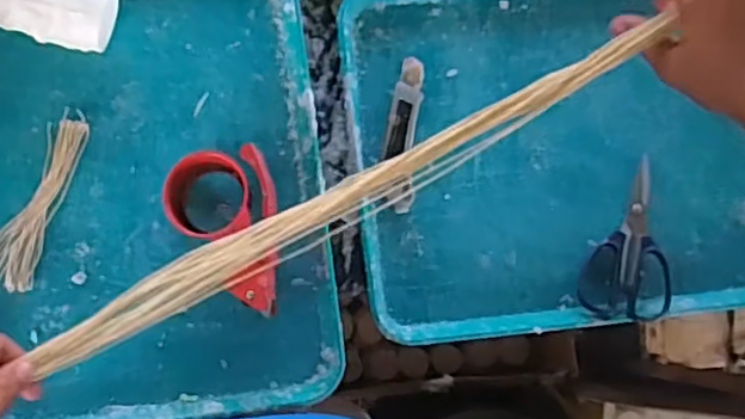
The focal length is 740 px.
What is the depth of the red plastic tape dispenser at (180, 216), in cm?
65.8
